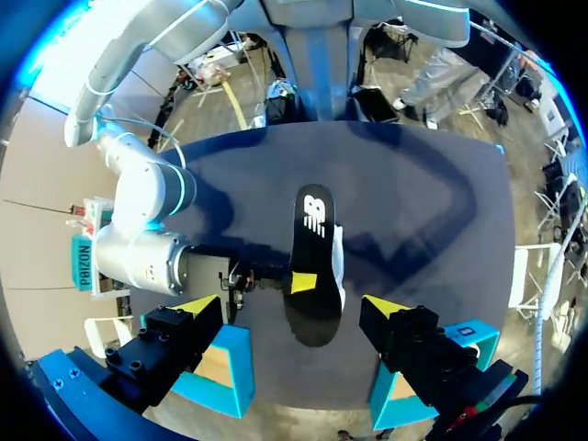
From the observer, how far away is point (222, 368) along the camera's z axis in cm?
52.0

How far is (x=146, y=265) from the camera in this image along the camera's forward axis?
0.691 ft

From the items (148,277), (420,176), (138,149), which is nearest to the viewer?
(148,277)

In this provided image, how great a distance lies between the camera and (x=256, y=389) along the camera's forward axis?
49.7 centimetres

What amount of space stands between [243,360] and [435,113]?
191.0cm

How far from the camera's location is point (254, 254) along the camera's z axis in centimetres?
54.4

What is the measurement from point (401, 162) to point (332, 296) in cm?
44.7

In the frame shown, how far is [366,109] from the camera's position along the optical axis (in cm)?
95.7

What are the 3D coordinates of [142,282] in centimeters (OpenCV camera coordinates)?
(-22.0, 8.4, 21.4)

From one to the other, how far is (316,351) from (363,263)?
0.293m

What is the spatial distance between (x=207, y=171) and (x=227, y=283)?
1.688ft

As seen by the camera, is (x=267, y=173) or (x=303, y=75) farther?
(x=303, y=75)

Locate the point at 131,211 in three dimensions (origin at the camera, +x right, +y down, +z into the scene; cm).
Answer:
(-24.9, -2.1, 22.5)

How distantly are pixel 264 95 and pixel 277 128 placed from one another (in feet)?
4.128

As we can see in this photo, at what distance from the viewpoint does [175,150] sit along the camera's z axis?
2.157 ft

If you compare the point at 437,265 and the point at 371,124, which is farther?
the point at 371,124

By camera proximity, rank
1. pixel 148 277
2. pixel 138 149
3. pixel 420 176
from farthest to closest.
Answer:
pixel 420 176, pixel 138 149, pixel 148 277

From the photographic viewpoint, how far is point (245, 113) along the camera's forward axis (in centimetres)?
150.3

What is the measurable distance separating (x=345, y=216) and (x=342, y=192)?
66 millimetres

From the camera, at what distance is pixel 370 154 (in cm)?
50.6

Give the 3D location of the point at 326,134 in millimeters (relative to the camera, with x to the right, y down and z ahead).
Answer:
(104, -275, 538)

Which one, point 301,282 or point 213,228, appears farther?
point 213,228

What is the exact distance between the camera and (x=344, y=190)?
51.3cm
